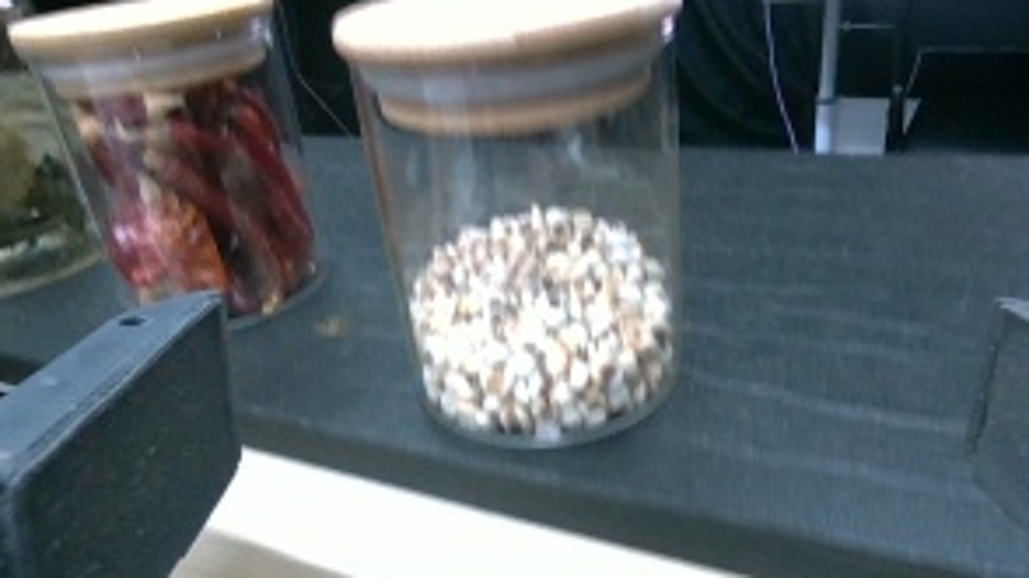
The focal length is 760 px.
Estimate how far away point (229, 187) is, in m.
0.210
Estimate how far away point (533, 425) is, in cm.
15.9
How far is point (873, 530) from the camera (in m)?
0.130
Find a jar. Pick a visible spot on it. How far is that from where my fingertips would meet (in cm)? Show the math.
Where the fingertips would meet: pixel (587, 309), depth ≈ 11.2 cm
Jar: pixel (509, 64), depth ≈ 12.8 cm
Ahead = object depth - fingertip depth = 12.8 - 11.2 = 1.6 cm
Right of the fingertips ≈ -1.2 cm
Down from the fingertips ≈ -4.0 cm
Straight-line distance = sqrt(ahead^2 + right^2 + down^2) = sqrt(1.6^2 + (-1.2)^2 + (-4.0)^2) = 4.5 cm
